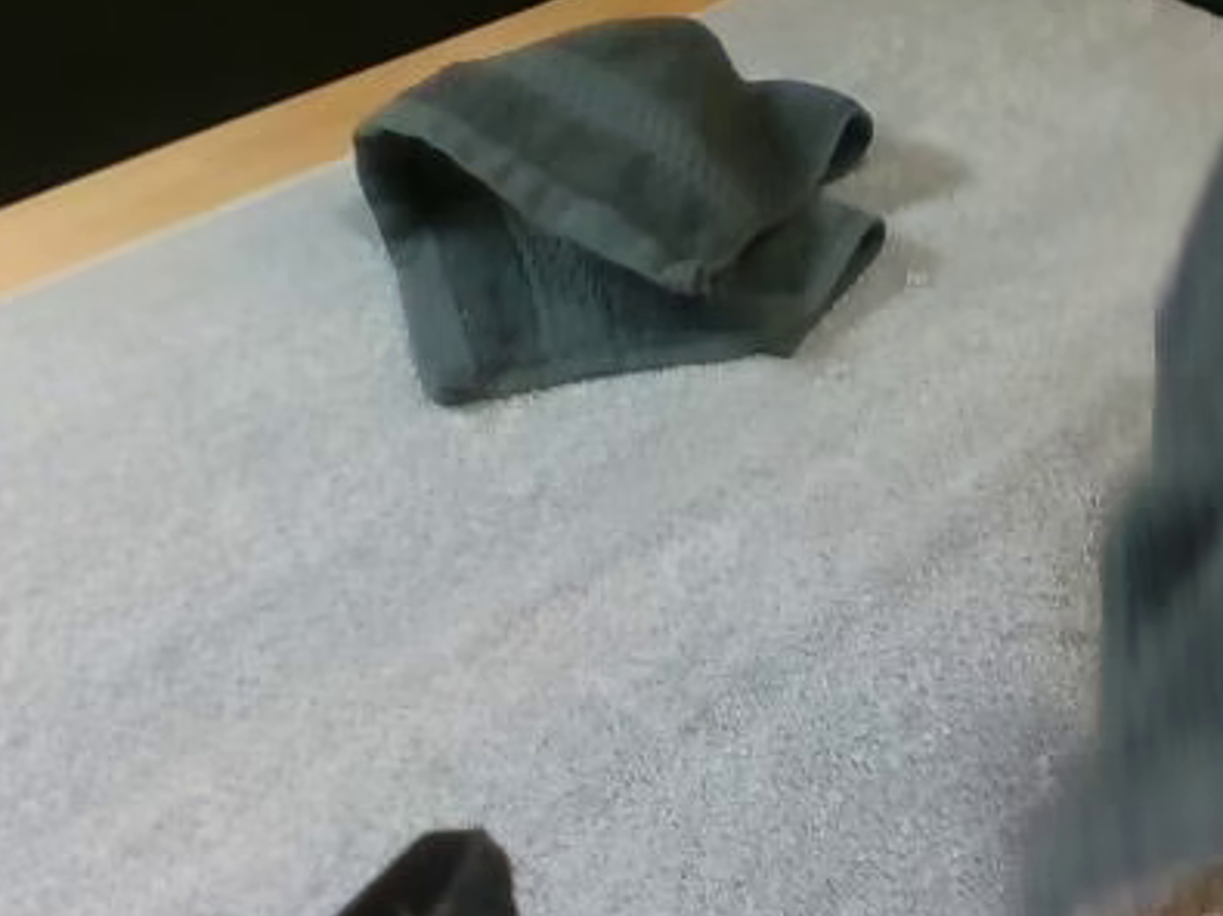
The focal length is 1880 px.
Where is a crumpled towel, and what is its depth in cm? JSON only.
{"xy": [620, 199], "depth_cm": 59.5}
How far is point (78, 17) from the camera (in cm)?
111.4
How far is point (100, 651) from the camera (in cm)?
50.1
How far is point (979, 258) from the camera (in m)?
0.652
